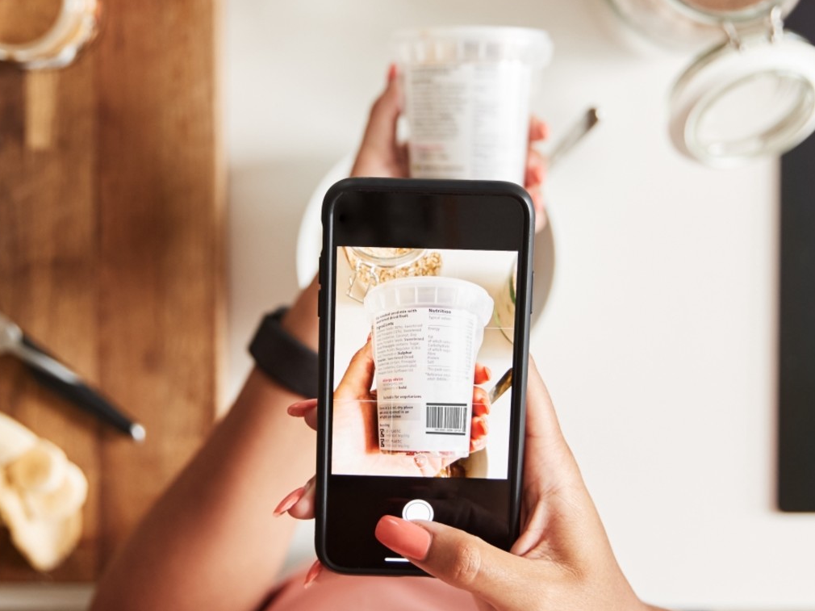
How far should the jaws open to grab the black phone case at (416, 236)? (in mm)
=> 84 mm.
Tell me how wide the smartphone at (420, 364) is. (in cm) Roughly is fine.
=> 8 cm.
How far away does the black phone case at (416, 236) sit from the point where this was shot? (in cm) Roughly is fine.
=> 45 cm.
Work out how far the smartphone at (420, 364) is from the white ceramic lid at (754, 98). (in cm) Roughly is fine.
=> 35 cm.
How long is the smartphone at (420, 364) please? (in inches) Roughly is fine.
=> 6 in.
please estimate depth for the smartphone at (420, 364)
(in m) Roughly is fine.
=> 0.44 m.
